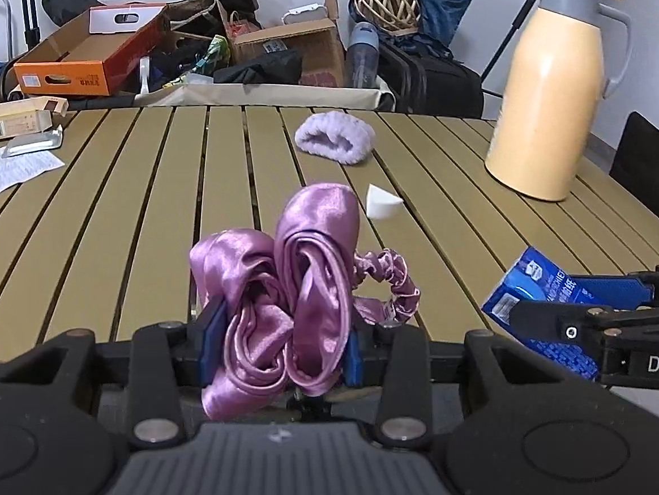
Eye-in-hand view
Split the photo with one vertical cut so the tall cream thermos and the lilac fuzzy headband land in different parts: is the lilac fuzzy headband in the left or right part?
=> Left.
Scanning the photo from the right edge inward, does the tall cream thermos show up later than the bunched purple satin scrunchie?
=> No.
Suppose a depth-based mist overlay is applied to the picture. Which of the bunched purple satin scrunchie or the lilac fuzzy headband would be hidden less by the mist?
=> The bunched purple satin scrunchie.
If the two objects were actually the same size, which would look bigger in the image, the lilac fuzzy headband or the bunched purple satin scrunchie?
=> The bunched purple satin scrunchie.
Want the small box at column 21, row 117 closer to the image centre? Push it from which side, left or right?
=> Left.
